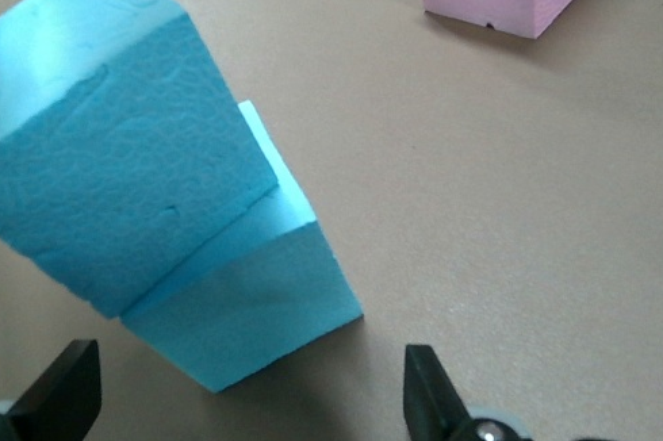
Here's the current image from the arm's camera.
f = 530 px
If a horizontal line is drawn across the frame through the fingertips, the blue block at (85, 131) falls above it.
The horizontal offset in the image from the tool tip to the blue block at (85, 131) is 3.2 centimetres to the left.
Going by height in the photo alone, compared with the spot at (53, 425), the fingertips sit higher.
